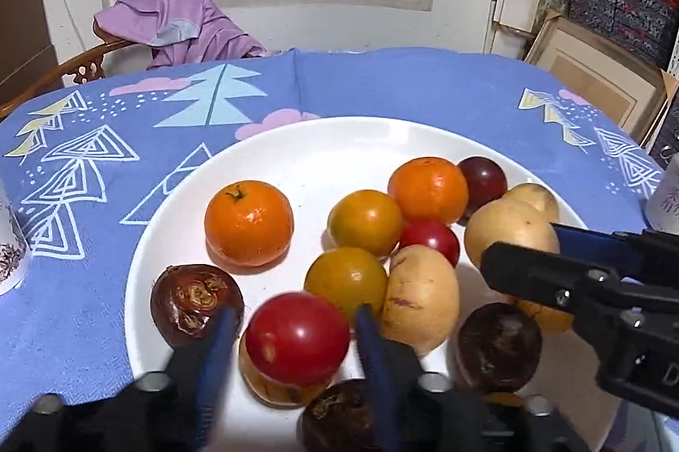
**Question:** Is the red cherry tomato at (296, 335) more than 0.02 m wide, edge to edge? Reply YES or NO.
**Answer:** YES

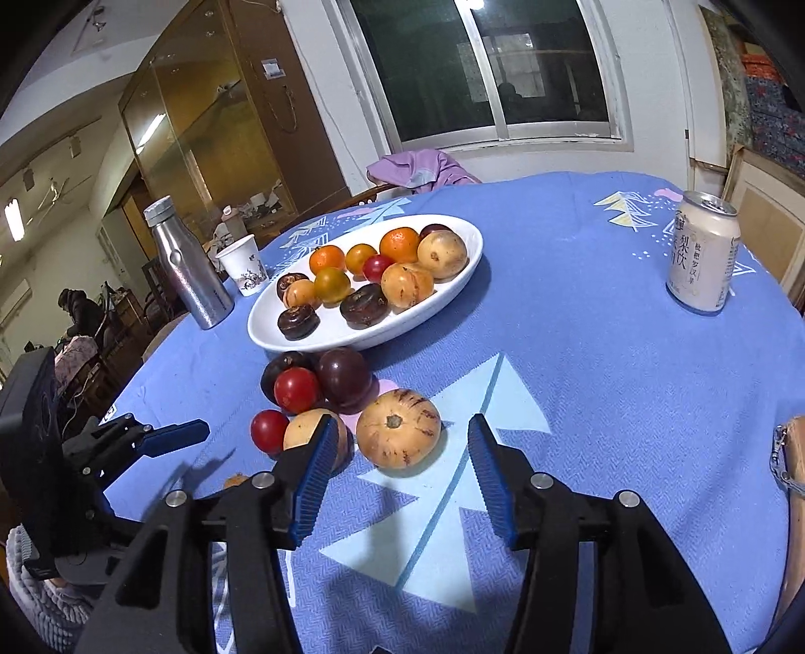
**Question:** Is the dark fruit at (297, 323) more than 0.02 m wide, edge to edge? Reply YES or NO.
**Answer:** YES

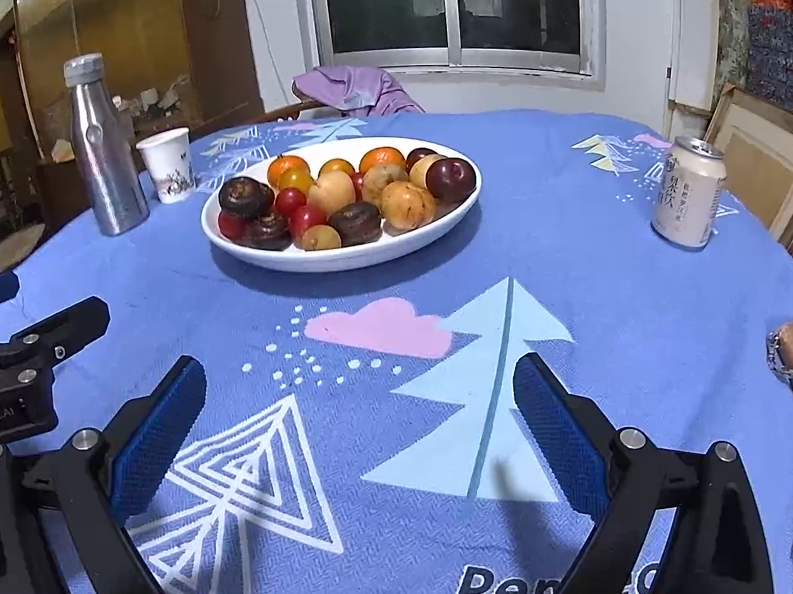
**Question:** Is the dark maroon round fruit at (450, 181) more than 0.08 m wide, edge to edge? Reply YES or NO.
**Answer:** NO

